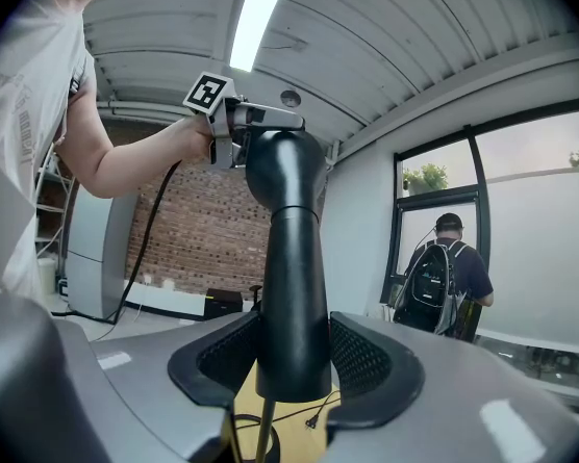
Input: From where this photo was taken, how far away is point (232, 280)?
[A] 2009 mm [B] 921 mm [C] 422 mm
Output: A
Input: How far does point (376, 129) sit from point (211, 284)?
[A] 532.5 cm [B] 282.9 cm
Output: B
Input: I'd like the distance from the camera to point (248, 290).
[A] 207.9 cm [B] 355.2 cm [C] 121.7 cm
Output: A
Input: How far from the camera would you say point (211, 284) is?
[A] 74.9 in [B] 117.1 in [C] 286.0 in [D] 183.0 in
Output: A
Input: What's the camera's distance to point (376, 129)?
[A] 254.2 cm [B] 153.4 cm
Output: B
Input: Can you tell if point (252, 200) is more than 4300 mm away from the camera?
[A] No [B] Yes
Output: A
